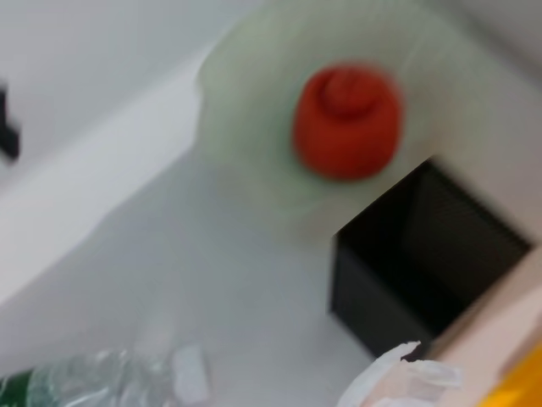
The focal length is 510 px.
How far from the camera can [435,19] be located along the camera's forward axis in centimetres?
47.1

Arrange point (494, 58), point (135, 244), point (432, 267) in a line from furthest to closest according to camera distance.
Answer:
point (494, 58)
point (135, 244)
point (432, 267)

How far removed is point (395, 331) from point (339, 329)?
8.2 centimetres

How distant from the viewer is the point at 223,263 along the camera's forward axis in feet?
1.27

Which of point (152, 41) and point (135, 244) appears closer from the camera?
point (135, 244)

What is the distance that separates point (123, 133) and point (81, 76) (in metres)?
0.09

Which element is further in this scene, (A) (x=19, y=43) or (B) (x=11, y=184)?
(A) (x=19, y=43)

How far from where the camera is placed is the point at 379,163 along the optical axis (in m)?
0.40

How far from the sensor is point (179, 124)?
456mm

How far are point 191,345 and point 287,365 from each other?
0.223 ft

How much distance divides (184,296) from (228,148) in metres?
0.13

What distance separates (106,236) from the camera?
15.88 inches

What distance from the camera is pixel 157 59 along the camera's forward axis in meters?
0.50

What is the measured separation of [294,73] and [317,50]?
0.091 ft

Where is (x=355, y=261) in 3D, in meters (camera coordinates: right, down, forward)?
(0.041, 0.030, 0.267)

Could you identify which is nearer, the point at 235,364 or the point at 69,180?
the point at 235,364

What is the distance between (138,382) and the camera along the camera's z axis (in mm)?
347

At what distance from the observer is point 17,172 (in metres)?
0.44

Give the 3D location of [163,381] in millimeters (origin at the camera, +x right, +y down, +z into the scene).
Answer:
(-76, 119, 347)

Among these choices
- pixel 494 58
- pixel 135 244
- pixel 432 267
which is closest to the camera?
pixel 432 267

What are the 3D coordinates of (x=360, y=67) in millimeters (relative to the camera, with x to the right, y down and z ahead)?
(63, -104, 391)

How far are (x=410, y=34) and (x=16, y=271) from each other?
1.203ft

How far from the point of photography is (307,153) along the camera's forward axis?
388 millimetres
